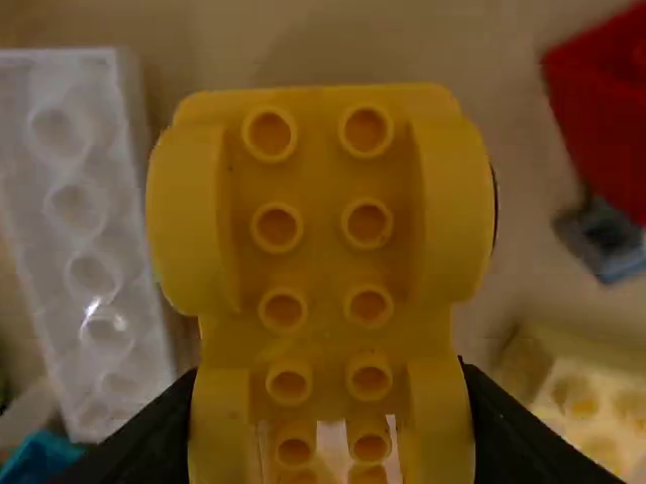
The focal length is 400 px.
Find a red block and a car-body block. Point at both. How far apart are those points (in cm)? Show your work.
Red block: at (606, 115), depth: about 7.8 cm
Car-body block: at (330, 232), depth: about 7.0 cm
Offset in the image plane: about 6.0 cm
Depth offset = 7.8 - 7.0 = 0.8 cm
Total distance = sqrt(offset in the image plane^2 + depth offset^2) = sqrt(6.0^2 + 0.8^2) = 6.1 cm
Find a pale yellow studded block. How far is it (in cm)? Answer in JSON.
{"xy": [584, 396], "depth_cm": 9.9}
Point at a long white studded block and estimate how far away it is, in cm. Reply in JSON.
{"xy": [92, 232], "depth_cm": 9.4}
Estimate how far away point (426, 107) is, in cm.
7.0
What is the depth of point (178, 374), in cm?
10.9
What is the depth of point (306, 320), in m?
0.07
